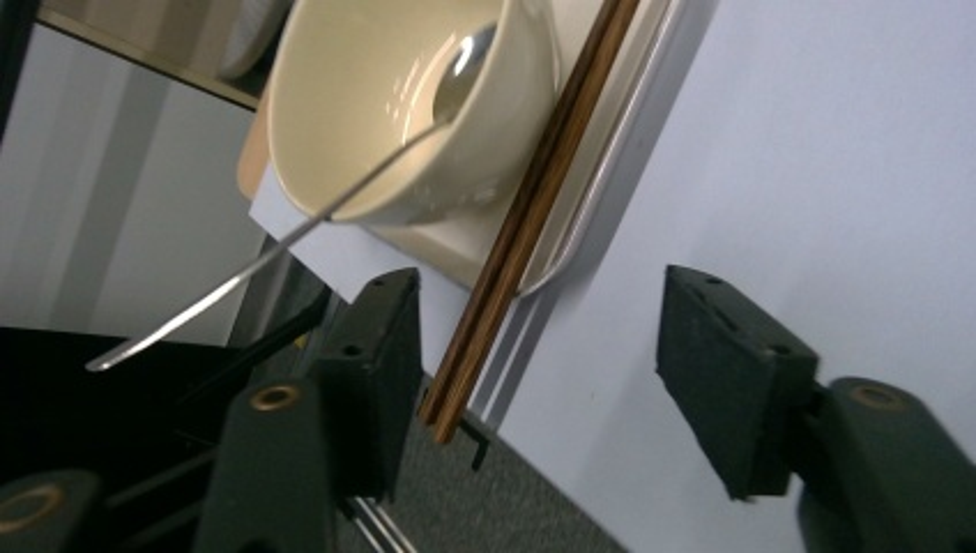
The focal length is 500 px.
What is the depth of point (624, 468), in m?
0.161
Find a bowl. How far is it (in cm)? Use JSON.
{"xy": [367, 54], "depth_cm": 21.2}
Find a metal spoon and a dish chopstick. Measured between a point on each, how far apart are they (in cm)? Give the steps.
Metal spoon: at (456, 86), depth ≈ 20.0 cm
Dish chopstick: at (496, 286), depth ≈ 17.4 cm
Difference in the image plane ≈ 8.1 cm
Depth difference = 20.0 − 17.4 = 2.6 cm
Straight-line distance = √(difference in the image plane² + depth difference²) = √(8.1² + 2.6²) = 8.5 cm
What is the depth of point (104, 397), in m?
1.037
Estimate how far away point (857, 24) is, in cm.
13.9
